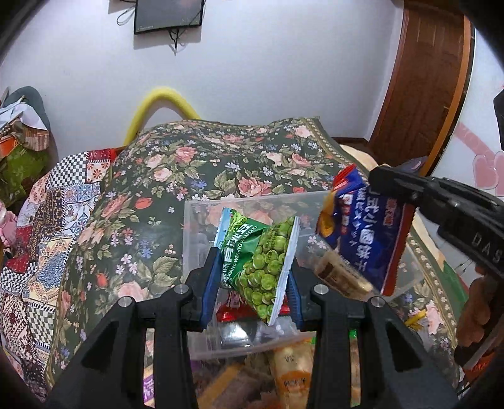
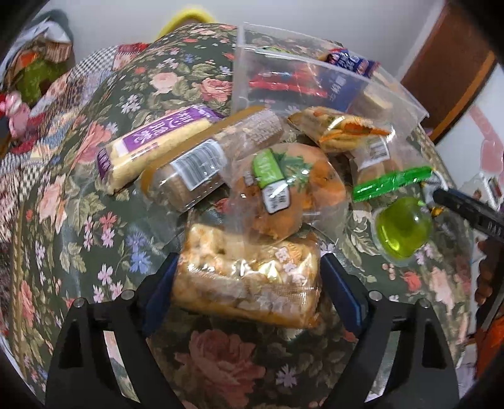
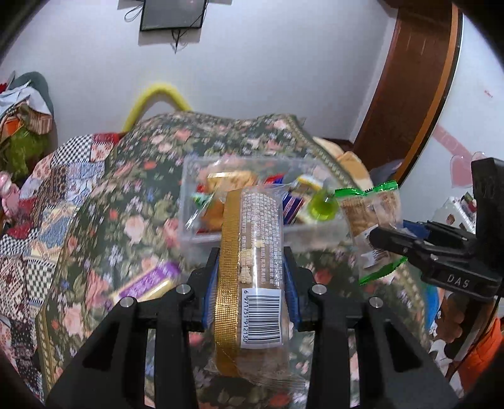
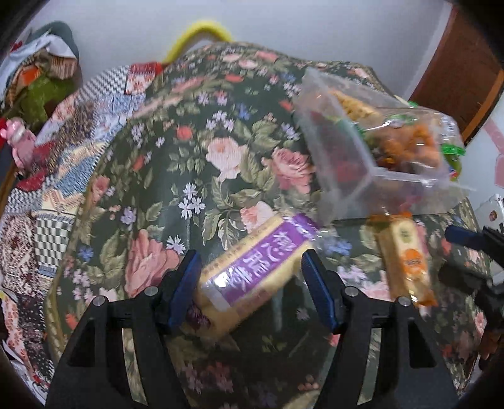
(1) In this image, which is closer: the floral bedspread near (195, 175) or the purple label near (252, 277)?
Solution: The purple label.
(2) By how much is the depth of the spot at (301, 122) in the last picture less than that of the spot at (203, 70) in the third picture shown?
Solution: 83.2 centimeters.
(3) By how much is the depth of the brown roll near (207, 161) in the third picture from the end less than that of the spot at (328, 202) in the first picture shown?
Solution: 6.0 centimeters.
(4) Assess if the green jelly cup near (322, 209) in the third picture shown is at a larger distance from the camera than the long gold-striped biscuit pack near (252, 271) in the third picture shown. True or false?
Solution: True.
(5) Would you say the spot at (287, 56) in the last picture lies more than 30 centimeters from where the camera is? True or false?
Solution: True.
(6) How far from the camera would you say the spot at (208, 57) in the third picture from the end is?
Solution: 22.7 centimeters.
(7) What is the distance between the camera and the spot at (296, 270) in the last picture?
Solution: 12.5 centimeters.
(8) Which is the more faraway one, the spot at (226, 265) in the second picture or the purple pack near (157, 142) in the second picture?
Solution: The purple pack near (157, 142) in the second picture.
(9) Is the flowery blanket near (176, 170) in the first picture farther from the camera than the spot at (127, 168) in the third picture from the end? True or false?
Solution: True.
